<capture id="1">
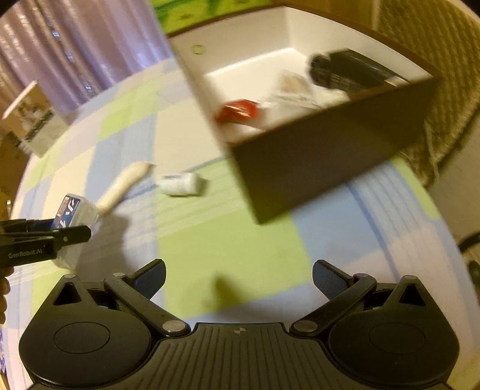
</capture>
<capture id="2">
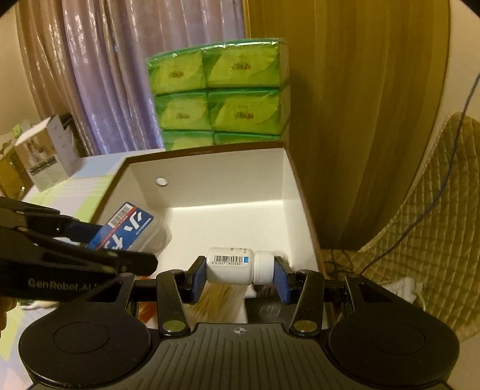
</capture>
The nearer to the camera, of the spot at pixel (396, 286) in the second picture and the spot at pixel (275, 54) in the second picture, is the spot at pixel (275, 54) in the second picture.
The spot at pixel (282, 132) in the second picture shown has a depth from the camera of 38 cm.
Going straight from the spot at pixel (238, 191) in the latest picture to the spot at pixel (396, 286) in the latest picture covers 44 cm.
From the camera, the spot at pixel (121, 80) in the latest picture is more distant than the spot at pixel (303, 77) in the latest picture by 68 cm.
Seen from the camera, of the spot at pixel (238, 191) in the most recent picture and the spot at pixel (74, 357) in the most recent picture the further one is the spot at pixel (238, 191) in the most recent picture.
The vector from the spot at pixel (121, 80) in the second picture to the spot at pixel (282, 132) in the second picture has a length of 124 cm.
